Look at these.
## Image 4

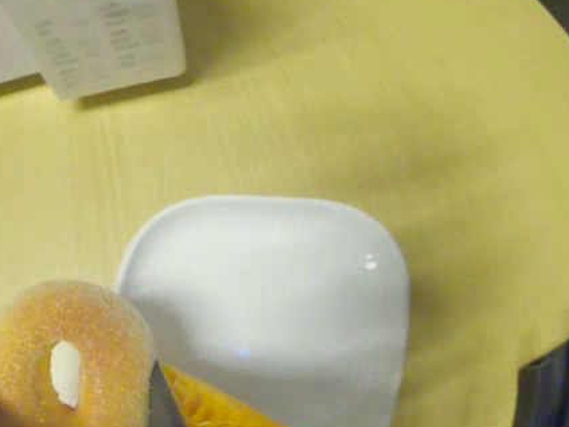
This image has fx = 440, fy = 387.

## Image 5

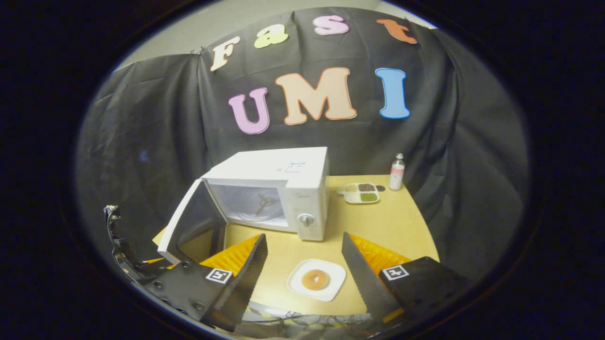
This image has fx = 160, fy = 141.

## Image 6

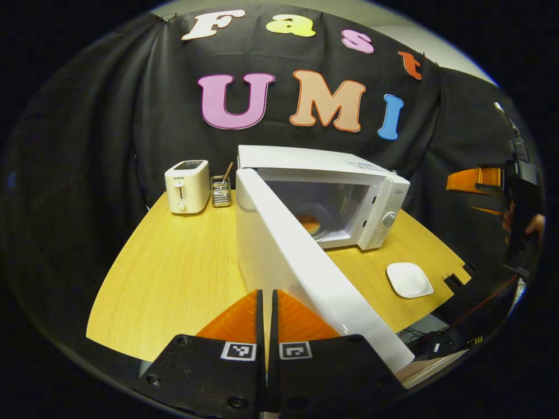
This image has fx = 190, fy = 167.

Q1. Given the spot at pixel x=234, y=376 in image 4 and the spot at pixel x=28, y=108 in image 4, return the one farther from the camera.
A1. spot at pixel x=28, y=108 in image 4

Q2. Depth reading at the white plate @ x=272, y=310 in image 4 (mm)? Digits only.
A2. 213

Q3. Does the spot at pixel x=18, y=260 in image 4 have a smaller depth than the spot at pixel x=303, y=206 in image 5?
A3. yes

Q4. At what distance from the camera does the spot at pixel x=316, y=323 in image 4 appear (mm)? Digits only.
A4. 214

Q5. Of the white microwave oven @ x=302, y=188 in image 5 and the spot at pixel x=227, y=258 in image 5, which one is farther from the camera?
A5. white microwave oven @ x=302, y=188 in image 5

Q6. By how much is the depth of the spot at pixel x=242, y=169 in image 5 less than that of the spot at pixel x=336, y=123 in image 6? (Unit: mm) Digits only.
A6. 192

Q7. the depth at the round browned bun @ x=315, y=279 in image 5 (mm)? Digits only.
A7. 305

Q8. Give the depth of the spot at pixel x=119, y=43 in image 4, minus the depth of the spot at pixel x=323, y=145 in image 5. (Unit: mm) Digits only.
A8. -574

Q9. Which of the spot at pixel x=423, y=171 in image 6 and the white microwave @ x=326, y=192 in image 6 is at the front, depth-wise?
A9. white microwave @ x=326, y=192 in image 6

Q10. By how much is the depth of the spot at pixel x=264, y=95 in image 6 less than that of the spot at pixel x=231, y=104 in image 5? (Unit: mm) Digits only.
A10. 185

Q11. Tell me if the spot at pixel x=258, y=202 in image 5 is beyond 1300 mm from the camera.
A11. no

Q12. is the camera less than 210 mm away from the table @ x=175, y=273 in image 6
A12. no

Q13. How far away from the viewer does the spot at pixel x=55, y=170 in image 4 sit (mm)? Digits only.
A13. 222

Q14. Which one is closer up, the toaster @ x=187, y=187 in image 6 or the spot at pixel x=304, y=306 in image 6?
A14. spot at pixel x=304, y=306 in image 6

